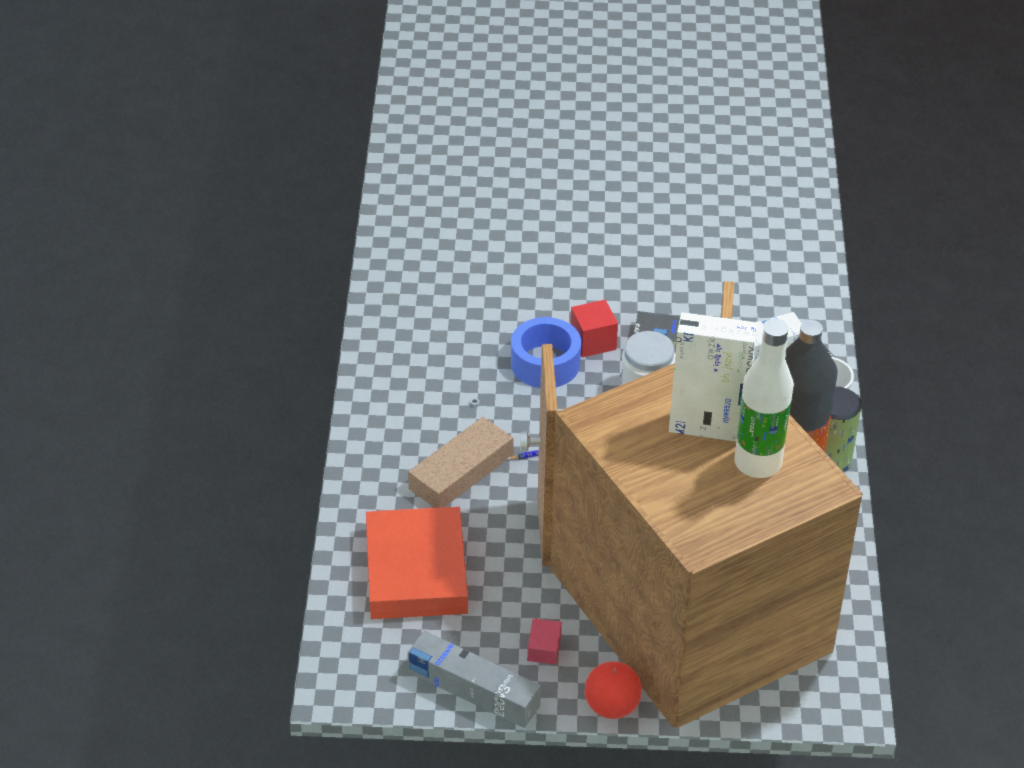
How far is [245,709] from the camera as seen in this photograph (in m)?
3.68

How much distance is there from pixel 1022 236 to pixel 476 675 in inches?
85.12

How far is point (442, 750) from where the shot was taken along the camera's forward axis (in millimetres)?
3624

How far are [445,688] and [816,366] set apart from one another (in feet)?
2.15

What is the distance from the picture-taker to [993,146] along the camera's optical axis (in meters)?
4.76

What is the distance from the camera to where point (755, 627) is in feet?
9.09

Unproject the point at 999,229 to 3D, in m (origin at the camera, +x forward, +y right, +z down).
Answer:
(4.569, 1.021, -0.324)

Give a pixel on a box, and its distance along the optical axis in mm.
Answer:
(460, 463), 3107 mm

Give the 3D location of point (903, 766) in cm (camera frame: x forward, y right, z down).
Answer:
(361.0, 64.8, 63.3)

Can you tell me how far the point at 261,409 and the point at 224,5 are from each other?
1332 mm

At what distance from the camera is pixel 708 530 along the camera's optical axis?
2659 mm

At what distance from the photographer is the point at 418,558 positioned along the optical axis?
117.30 inches

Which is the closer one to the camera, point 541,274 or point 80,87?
point 541,274

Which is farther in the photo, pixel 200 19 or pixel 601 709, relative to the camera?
pixel 200 19

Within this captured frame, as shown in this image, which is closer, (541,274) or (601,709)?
(601,709)

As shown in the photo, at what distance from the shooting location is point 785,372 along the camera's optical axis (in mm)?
2617

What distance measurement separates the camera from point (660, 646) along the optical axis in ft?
9.09

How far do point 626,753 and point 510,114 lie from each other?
1.10 m
